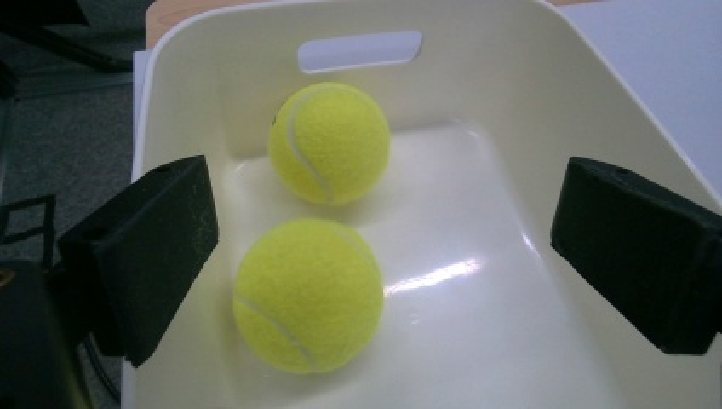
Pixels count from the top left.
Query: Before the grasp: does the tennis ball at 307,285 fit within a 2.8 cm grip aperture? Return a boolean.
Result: False
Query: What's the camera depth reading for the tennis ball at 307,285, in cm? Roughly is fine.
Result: Roughly 15 cm
